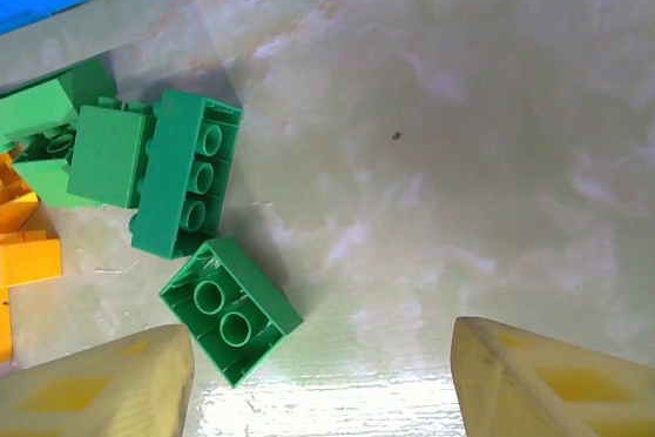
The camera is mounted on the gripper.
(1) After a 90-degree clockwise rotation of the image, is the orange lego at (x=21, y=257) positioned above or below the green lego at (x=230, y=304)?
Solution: Above.
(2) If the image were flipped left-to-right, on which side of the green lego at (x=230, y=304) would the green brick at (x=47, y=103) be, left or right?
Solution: Right.
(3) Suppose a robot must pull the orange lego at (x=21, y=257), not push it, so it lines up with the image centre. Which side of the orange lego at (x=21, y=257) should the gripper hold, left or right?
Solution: Right.
